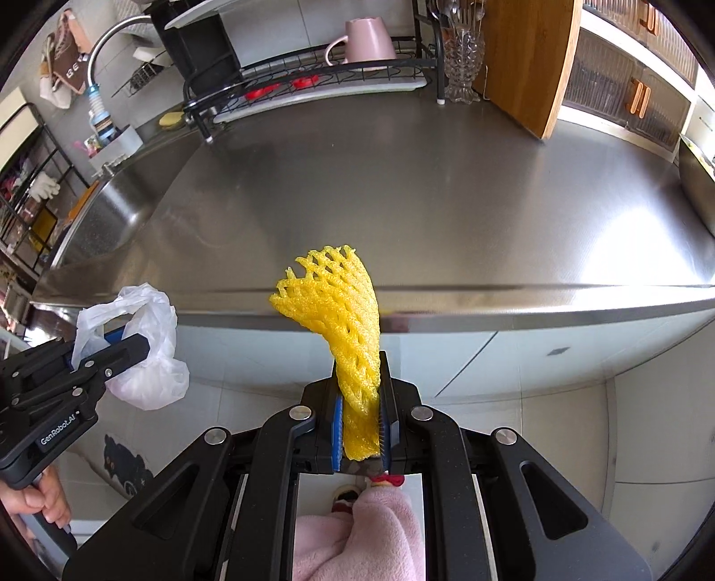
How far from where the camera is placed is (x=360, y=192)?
248 millimetres

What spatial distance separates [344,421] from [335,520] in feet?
2.512

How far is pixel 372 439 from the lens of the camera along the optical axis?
0.294ft

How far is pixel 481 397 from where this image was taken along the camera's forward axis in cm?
83.4

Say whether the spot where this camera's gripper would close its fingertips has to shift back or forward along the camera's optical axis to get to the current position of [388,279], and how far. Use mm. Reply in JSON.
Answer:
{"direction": "forward", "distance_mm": 70}

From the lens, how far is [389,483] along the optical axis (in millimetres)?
725

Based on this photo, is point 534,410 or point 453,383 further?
point 534,410

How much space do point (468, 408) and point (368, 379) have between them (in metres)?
0.907

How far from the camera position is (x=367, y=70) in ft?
1.111

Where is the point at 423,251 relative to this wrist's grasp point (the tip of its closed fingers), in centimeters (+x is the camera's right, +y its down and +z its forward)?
(5.1, -6.9, 7.7)

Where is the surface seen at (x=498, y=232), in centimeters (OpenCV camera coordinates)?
(11.9, -5.1, 20.4)

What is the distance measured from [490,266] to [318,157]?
0.224 metres

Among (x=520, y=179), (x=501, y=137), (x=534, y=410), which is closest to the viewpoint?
(x=520, y=179)

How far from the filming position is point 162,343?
0.156 meters

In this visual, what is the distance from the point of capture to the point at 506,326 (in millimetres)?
188

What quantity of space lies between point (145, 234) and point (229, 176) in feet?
0.488

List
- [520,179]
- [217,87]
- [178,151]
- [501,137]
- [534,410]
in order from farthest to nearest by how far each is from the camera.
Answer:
[534,410] → [178,151] → [217,87] → [501,137] → [520,179]

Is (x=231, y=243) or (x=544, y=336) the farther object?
(x=544, y=336)

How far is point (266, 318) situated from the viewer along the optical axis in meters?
0.209

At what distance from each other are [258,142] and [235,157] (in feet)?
0.135

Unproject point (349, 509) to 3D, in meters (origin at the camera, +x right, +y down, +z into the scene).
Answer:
(-0.024, 0.679, 0.670)

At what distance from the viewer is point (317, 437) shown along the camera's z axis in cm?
7.0

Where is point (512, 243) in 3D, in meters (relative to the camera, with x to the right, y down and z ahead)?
(0.128, -0.042, 0.198)

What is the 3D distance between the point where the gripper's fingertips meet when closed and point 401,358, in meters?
0.255

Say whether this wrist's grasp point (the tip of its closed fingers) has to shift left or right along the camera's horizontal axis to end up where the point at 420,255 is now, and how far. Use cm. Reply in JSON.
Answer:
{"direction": "right", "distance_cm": 4.7}

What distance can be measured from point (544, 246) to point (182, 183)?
0.472 metres

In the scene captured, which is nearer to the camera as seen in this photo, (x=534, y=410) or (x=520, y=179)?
(x=520, y=179)
